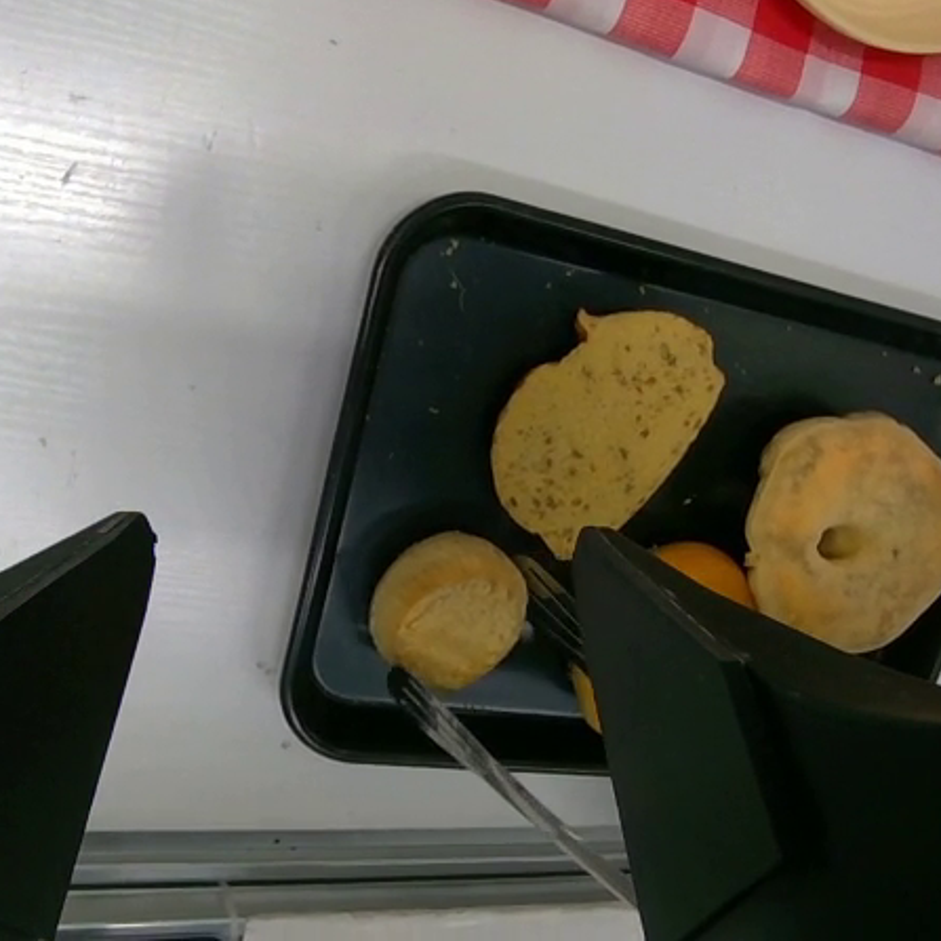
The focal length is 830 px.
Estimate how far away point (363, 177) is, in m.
0.312
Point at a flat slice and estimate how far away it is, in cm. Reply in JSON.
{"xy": [603, 443], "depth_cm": 33.9}
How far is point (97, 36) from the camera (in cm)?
27.8
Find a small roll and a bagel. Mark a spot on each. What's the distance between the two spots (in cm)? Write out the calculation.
Small roll: at (447, 609), depth: about 32.8 cm
Bagel: at (855, 527), depth: about 36.4 cm
Gap in the image plane: about 18.6 cm
Depth gap = 36.4 - 32.8 = 3.6 cm
Total distance = sqrt(gap in the image plane^2 + depth gap^2) = sqrt(18.6^2 + 3.6^2) = 18.9 cm
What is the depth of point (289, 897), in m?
0.394
